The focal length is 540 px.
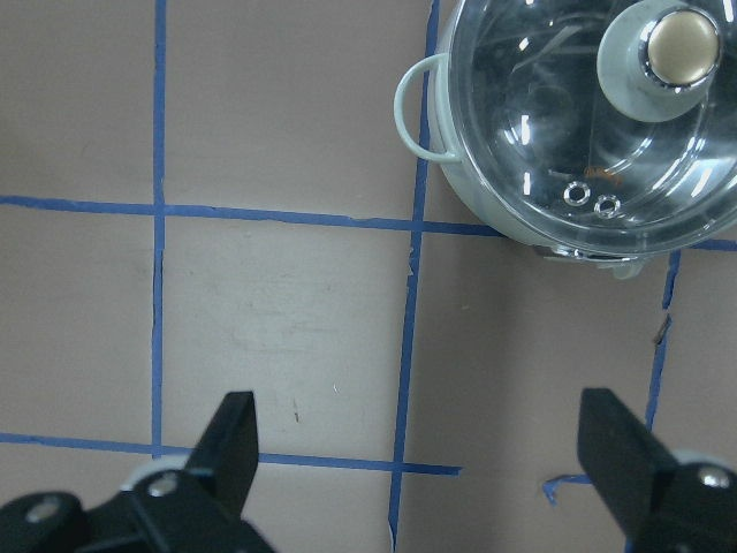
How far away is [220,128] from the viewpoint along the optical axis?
486 millimetres

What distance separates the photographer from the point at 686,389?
20.27 inches

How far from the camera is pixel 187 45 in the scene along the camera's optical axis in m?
0.475

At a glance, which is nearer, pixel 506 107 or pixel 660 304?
pixel 506 107

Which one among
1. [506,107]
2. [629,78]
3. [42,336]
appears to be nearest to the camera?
[629,78]

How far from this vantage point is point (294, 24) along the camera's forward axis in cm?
47.2

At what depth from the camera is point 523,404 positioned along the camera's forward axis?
20.44 inches

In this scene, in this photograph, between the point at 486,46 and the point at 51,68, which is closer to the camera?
the point at 486,46

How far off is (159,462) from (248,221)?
0.833 feet

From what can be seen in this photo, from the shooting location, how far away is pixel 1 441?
531mm

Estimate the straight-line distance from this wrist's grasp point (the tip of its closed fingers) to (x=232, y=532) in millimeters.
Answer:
86

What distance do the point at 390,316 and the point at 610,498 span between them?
38.6 cm

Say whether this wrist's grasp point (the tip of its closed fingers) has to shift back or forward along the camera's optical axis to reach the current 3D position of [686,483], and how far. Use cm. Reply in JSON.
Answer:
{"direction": "back", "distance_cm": 5.9}

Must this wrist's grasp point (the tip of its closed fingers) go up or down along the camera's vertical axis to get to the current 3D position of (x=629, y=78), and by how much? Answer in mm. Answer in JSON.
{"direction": "up", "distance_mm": 150}

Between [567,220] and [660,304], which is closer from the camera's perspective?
[567,220]

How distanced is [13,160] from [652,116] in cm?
52.5

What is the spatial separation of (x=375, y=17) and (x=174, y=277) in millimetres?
298

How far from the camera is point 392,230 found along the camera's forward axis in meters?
0.497

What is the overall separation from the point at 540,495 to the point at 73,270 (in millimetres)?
501

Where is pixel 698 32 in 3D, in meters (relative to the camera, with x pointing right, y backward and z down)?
(0.169, -0.282, -0.127)

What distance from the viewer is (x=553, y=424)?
0.521 m

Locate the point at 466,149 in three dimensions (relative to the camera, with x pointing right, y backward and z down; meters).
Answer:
(0.058, -0.353, -0.082)

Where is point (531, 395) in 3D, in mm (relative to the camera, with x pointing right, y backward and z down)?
(148, -518, 117)

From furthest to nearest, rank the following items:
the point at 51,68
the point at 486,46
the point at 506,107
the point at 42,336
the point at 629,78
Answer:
the point at 42,336 > the point at 51,68 > the point at 506,107 > the point at 486,46 > the point at 629,78

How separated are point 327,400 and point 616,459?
0.420 meters

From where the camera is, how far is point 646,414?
20.43 inches

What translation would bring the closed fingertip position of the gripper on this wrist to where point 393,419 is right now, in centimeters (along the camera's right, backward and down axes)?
(0.4, -36.4, 10.3)
